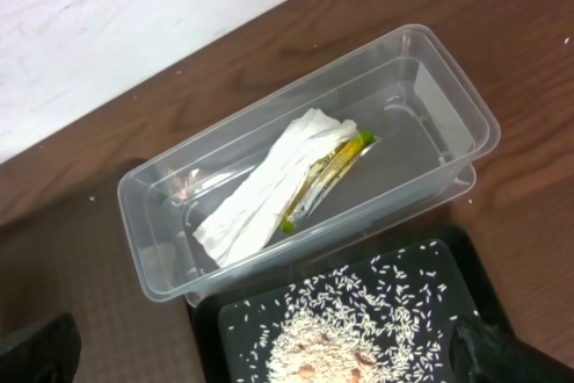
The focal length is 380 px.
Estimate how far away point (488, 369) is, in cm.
7.5
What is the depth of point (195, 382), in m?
0.397
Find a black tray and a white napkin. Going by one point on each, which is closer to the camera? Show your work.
Black tray: pixel (450, 259), depth ≈ 35.6 cm
White napkin: pixel (233, 233), depth ≈ 40.8 cm
Compare the depths: 35.6 < 40.8
Closer: black tray
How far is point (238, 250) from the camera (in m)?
0.391
